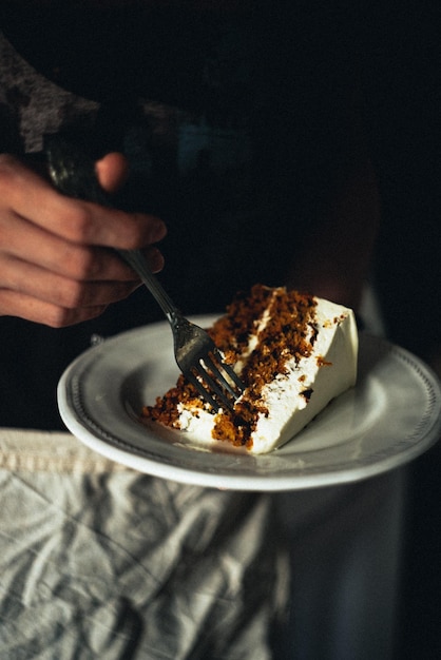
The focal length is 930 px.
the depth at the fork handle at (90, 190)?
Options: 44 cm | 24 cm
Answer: 44 cm
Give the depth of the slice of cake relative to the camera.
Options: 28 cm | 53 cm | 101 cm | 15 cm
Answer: 53 cm
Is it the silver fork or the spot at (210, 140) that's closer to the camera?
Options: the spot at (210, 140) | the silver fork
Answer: the silver fork
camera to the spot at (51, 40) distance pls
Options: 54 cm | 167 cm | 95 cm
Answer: 54 cm
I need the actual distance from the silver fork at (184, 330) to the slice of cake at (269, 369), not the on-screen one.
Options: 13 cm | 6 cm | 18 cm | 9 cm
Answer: 6 cm
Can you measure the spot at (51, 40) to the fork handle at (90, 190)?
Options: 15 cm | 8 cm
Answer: 15 cm
